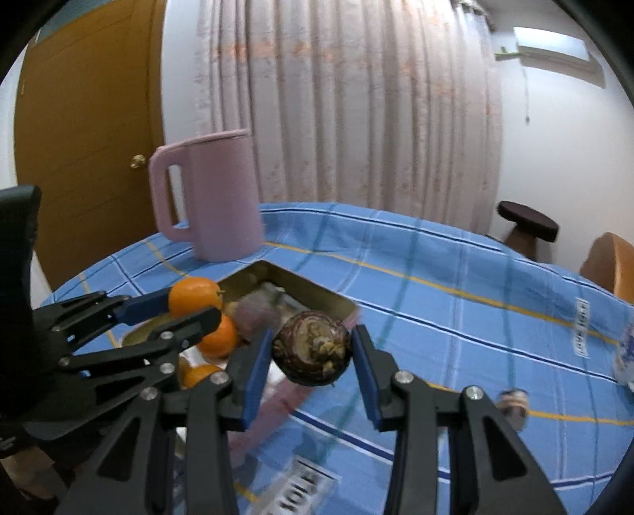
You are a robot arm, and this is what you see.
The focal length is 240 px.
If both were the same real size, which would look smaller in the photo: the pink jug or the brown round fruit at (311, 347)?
the pink jug
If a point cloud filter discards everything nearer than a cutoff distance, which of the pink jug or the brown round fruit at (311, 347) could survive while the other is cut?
the pink jug
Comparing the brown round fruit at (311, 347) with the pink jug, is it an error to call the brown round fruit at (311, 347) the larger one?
yes
